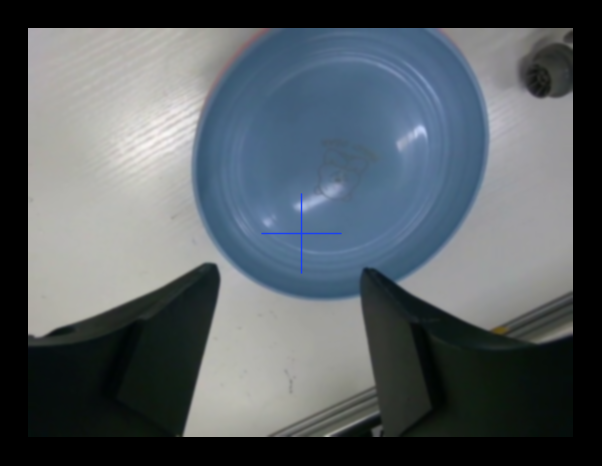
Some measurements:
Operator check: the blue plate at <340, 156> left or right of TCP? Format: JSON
{"answer": "right"}
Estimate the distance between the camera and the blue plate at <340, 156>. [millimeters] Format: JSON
{"answer_mm": 250}
